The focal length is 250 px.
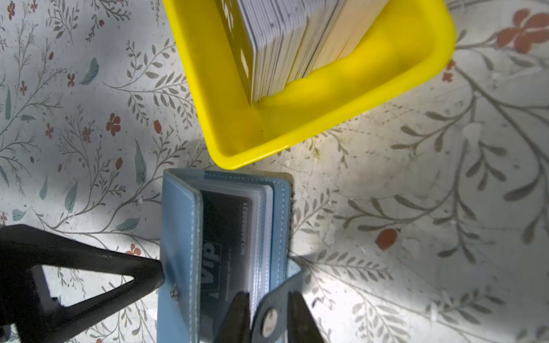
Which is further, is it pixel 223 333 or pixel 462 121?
pixel 462 121

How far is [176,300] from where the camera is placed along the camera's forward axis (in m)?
0.130

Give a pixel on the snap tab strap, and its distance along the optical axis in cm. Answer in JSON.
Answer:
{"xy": [270, 322], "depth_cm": 10.0}

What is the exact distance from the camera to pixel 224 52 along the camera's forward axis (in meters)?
0.138

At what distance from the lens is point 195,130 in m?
0.164

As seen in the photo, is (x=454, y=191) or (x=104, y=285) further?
(x=104, y=285)

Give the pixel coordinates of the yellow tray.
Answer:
[311,132]

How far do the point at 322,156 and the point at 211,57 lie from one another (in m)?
0.073

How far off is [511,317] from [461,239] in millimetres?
32

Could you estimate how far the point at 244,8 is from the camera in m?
0.090

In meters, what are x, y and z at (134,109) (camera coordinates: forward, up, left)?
(0.186, 0.043, 0.105)

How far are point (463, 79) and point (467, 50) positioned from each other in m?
0.011

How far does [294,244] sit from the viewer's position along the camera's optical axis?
14.0 centimetres

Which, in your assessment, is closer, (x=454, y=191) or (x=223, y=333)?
(x=223, y=333)

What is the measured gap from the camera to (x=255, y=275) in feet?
0.426

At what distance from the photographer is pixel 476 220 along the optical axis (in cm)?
10.7

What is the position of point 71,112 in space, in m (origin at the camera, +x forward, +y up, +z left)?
(0.218, 0.048, 0.178)

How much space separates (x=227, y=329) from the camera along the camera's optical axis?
0.250ft

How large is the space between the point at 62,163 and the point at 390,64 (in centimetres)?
27.3
